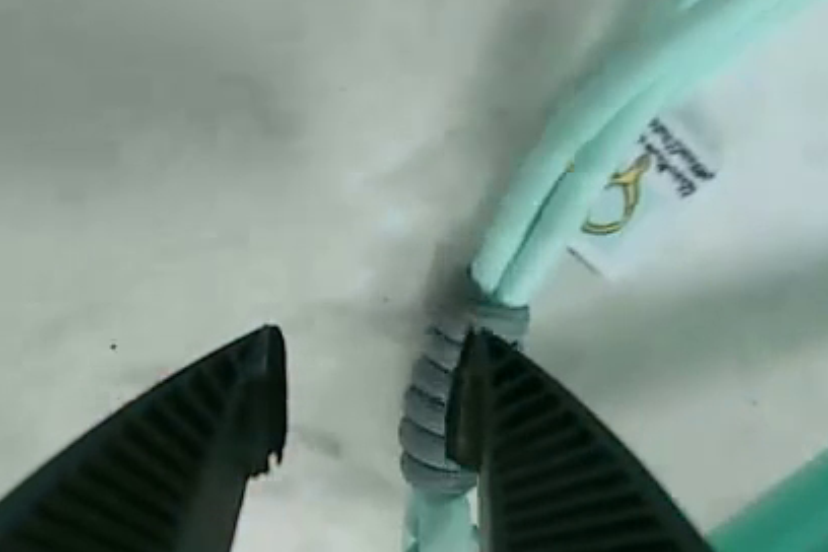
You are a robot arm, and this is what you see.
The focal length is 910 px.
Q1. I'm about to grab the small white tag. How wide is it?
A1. About 1.4 cm.

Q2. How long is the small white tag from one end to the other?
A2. About 3.0 cm.

